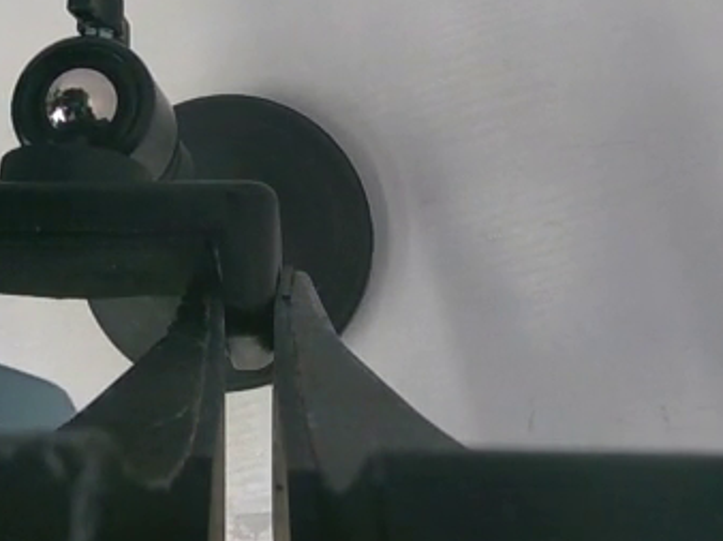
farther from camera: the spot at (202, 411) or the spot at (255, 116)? the spot at (255, 116)
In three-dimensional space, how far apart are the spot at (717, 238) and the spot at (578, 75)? 0.073 metres
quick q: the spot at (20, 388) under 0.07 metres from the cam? no
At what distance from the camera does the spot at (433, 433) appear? 0.086 metres
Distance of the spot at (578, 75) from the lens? 0.310 metres
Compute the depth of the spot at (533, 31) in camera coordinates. 0.314 metres
